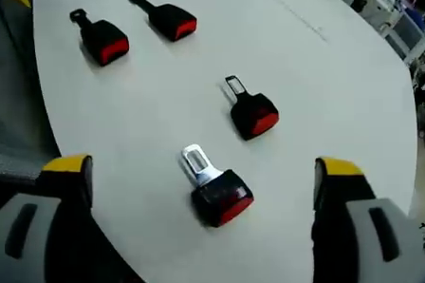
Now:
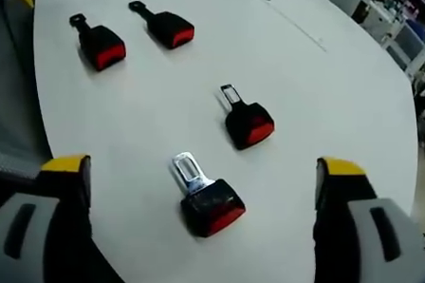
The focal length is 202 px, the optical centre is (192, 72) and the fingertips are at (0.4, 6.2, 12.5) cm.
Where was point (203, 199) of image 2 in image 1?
[213, 191]
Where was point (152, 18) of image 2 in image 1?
[153, 10]
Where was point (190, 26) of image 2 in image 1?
[192, 17]
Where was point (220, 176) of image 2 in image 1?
[228, 166]
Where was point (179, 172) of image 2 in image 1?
[188, 164]
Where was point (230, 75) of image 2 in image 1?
[234, 64]
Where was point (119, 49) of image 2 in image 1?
[122, 44]
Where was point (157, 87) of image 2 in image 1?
[162, 80]
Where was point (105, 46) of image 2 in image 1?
[108, 40]
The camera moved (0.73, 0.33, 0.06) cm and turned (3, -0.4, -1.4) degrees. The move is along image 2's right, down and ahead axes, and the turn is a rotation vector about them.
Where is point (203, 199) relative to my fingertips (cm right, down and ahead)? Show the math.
Match in image 1: (213, 191)
Lens distortion: too large to triangulate
Estimated depth ~ 15.1 cm
Right of the camera ~ 0.9 cm
Down from the camera ~ 11.1 cm
From the fingertips = (right, down, depth) - fingertips = (0.9, 11.1, 15.1) - (0.4, 6.2, 12.5) = (0.5, 4.9, 2.6) cm
Is that point where the fingertips would close? no
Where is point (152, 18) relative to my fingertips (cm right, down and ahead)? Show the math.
Match in image 1: (153, 10)
Lens distortion: small
With the camera's turn undone = (153, 10) rotated by (-3, 0.4, 1.4) degrees = (156, 21)
Shift in x = 156 - 152 = 4 px, too small to triangulate
Estimated depth ~ 32.6 cm
Right of the camera ~ -6.9 cm
Down from the camera ~ -9.0 cm
From the fingertips = (right, down, depth) - fingertips = (-6.9, -9.0, 32.6) - (0.4, 6.2, 12.5) = (-7.3, -15.2, 20.1) cm
Is that point where the fingertips would close? no
